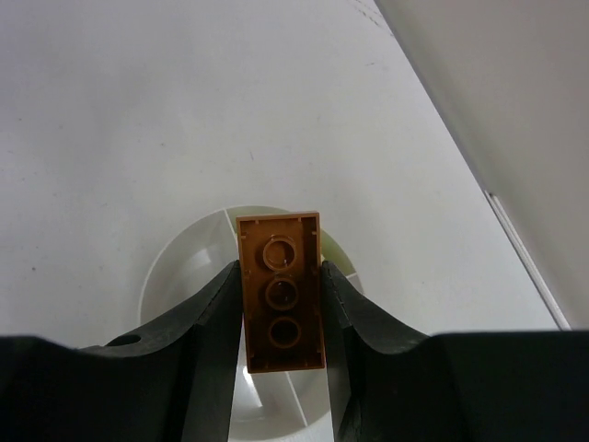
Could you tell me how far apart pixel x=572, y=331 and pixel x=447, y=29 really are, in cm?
54.8
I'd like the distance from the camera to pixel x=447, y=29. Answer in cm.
47.9
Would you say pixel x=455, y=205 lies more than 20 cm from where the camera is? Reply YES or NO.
YES
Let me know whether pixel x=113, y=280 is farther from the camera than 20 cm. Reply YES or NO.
YES
